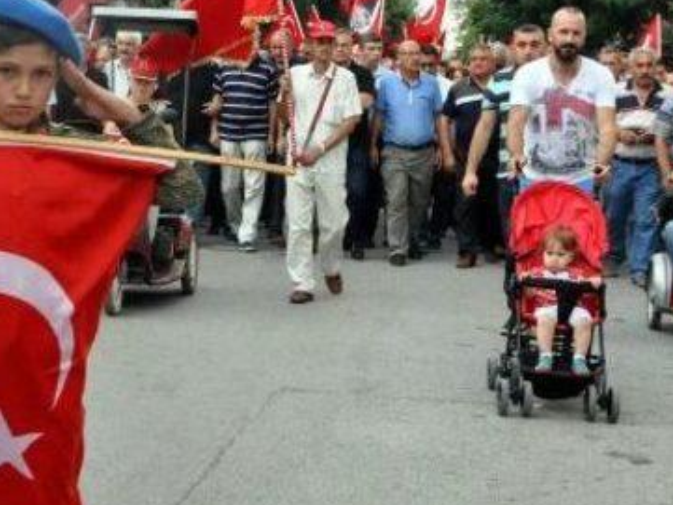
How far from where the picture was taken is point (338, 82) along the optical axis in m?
12.0

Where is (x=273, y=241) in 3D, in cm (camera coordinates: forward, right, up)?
(1566, -60, 11)

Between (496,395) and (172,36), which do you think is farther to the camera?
(172,36)

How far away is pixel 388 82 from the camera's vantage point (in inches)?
580

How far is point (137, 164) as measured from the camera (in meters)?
3.58

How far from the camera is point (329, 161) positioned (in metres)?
12.1

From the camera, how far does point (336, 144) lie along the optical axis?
471 inches

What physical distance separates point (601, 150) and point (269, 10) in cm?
272

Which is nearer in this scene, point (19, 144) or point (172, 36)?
point (19, 144)

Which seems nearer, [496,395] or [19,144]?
[19,144]

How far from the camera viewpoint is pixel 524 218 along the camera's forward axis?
8.50m

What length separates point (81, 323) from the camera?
3.52m

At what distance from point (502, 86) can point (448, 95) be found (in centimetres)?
97

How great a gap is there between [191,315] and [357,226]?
4288 mm

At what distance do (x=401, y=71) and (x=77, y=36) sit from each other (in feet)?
36.7

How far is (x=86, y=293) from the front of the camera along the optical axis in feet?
11.5

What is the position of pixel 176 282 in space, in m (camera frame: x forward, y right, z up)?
(12.01, -1.17, -0.22)

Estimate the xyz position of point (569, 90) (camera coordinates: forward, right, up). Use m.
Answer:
(9.16, 1.30, 0.90)

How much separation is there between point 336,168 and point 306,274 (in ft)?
3.03

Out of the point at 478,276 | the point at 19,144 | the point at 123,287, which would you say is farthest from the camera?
the point at 478,276

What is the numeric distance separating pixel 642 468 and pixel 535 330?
124 centimetres

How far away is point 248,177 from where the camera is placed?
14671 mm

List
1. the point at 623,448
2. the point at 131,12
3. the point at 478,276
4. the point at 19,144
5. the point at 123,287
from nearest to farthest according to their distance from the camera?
the point at 19,144
the point at 623,448
the point at 123,287
the point at 478,276
the point at 131,12
